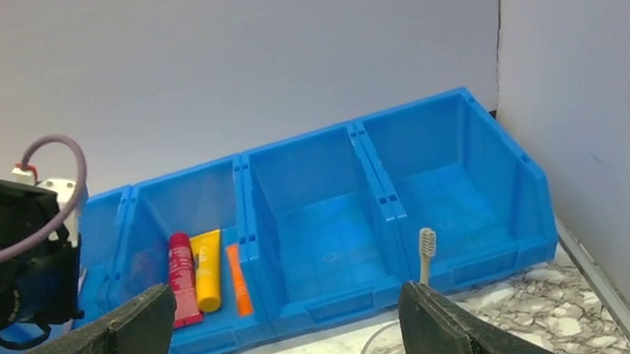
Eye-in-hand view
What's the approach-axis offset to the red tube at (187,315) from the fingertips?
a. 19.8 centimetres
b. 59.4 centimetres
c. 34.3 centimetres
a
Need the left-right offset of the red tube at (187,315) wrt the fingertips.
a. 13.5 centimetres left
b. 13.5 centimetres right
a
